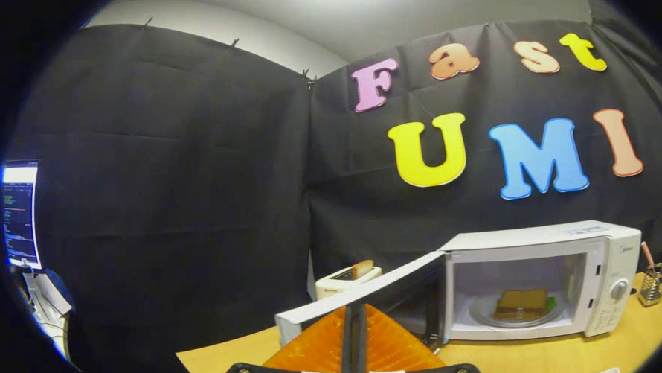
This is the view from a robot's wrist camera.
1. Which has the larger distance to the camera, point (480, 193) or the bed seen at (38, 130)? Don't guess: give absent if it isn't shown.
absent
